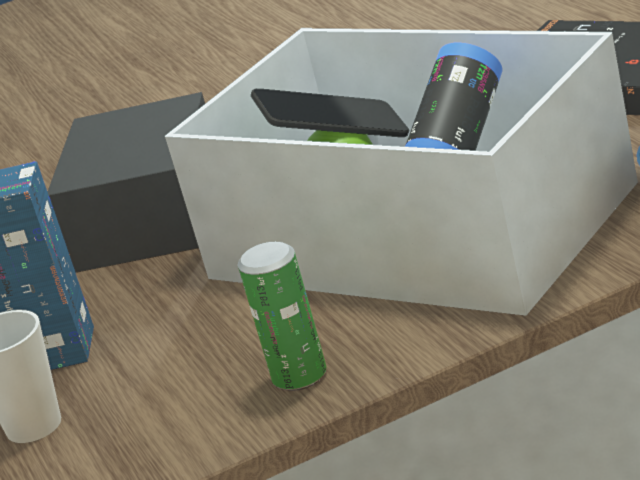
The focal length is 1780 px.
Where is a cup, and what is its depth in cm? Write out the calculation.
Pixel: (25, 379)
Edge pixels: (30, 312), (30, 441)
Size in pixels = 441 − 312 = 129 px
True size ≈ 12.2 cm
Distance = focal length × true size ÷ size in pixels = 1780 × 12.2 ÷ 129 = 168.3 cm
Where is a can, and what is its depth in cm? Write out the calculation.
Pixel: (282, 315)
Edge pixels: (262, 244), (303, 388)
Size in pixels = √((303 − 262)² + (388 − 244)²) = 150 px
True size ≈ 14.0 cm
Distance = focal length × true size ÷ size in pixels = 1780 × 14.0 ÷ 150 = 166.1 cm
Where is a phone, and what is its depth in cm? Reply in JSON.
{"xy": [329, 113], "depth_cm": 182.3}
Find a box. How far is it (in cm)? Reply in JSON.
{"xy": [40, 267], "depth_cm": 173.2}
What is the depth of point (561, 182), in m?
1.70
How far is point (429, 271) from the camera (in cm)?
170.1
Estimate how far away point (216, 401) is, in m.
1.66
